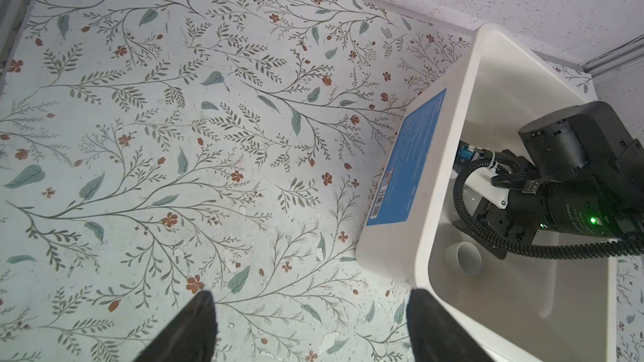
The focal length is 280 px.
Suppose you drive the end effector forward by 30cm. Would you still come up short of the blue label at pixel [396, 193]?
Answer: no
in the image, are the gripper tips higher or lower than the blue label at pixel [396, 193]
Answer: lower
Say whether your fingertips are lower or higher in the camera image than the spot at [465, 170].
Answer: lower
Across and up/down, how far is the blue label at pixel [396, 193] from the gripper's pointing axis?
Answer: right 4.2in and down 4.8in
